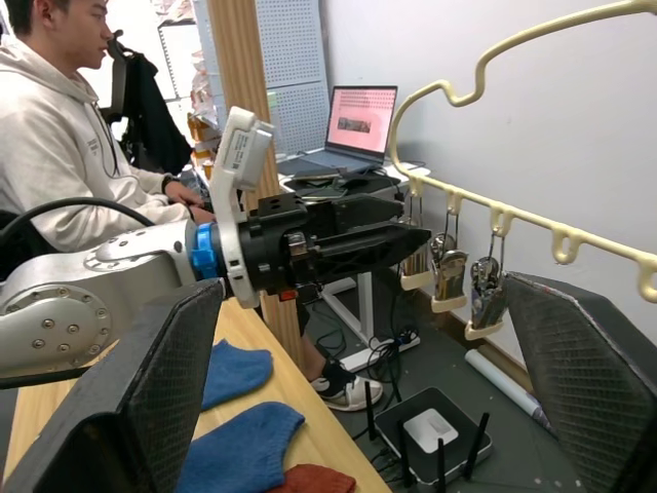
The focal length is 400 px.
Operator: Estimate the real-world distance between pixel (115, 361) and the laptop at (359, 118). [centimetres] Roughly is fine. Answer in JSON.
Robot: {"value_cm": 139}
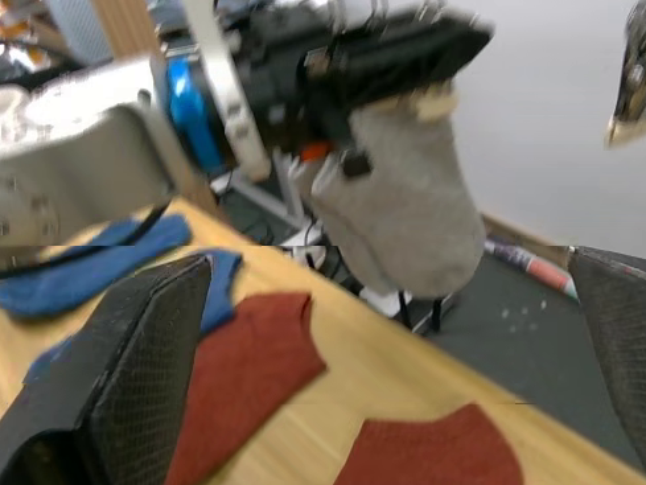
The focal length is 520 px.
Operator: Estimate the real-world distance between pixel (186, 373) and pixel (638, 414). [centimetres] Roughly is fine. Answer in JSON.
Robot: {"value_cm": 7}
